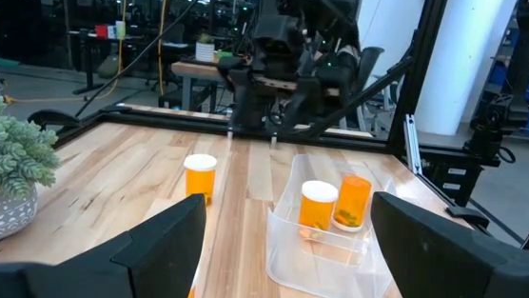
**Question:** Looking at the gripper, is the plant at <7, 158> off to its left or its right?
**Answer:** left

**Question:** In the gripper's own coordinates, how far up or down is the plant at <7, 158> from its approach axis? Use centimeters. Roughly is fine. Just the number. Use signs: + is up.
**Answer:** -5

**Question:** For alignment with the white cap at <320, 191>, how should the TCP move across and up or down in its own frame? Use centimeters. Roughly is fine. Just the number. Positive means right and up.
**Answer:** [6, -12]

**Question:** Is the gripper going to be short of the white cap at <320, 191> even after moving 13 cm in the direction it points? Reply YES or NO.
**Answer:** YES

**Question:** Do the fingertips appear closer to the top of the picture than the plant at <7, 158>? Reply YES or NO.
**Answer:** NO

